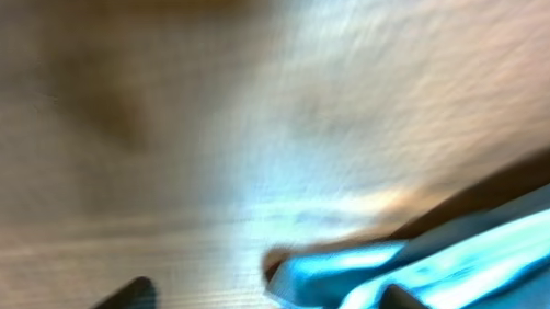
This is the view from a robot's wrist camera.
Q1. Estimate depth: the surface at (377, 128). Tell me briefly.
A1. I'd say 0.122 m.

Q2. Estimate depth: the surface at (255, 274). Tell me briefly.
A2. I'd say 0.149 m.

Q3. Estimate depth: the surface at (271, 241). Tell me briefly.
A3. I'd say 0.141 m.

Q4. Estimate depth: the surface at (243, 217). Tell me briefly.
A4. I'd say 0.134 m.

